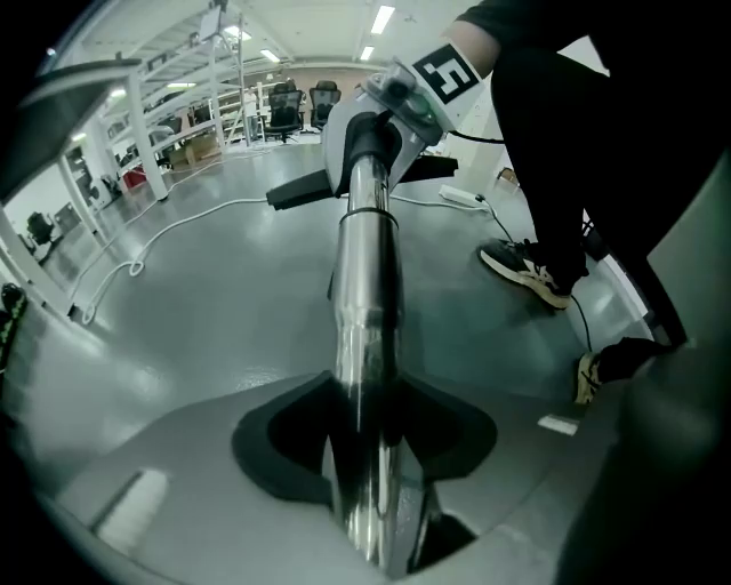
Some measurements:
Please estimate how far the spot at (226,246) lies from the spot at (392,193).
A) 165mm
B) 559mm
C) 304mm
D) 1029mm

B) 559mm

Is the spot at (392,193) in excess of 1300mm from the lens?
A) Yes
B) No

B) No

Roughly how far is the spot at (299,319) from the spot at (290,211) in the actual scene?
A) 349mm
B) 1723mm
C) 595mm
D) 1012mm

A) 349mm

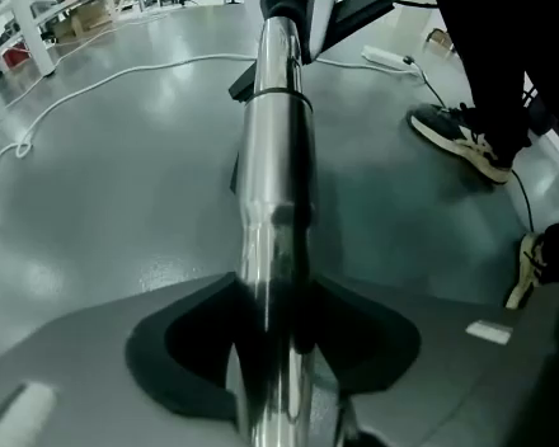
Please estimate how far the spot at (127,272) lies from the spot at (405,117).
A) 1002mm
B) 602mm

B) 602mm

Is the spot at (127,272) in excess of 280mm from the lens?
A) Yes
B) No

B) No

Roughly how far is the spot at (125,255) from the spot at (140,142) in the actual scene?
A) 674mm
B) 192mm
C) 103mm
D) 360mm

B) 192mm

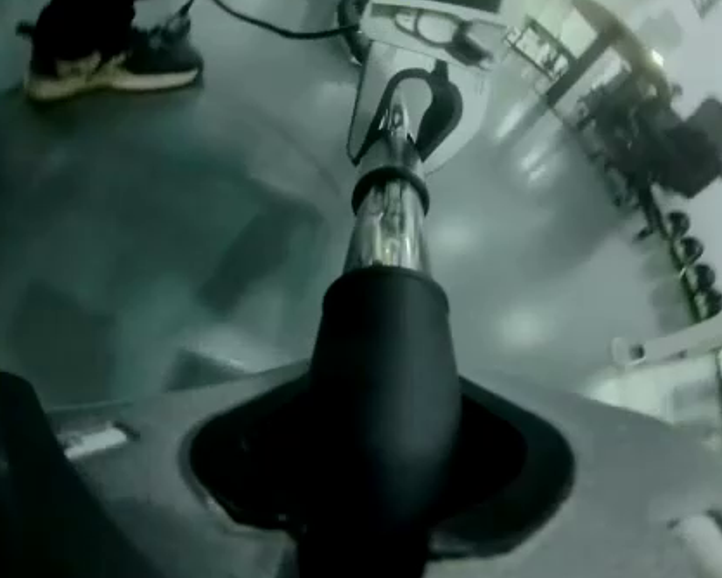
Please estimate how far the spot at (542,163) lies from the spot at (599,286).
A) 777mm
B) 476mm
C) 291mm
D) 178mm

B) 476mm

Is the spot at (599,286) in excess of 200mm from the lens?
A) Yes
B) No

A) Yes

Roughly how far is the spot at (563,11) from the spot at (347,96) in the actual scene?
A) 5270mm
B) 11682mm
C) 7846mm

A) 5270mm

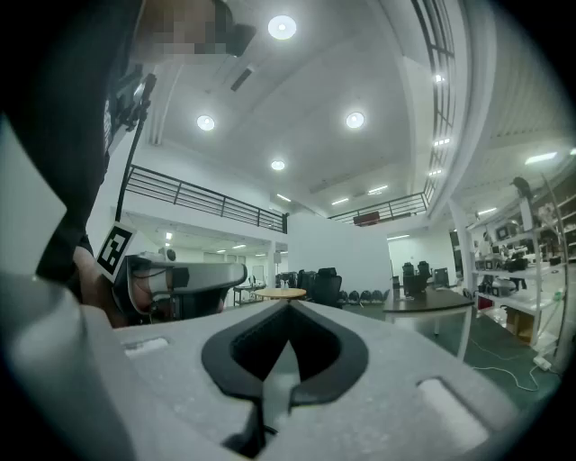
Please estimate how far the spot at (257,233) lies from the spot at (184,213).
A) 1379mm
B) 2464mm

B) 2464mm

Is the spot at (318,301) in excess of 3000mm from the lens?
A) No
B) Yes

A) No

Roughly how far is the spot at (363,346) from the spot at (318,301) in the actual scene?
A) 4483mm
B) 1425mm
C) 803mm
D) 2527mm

D) 2527mm

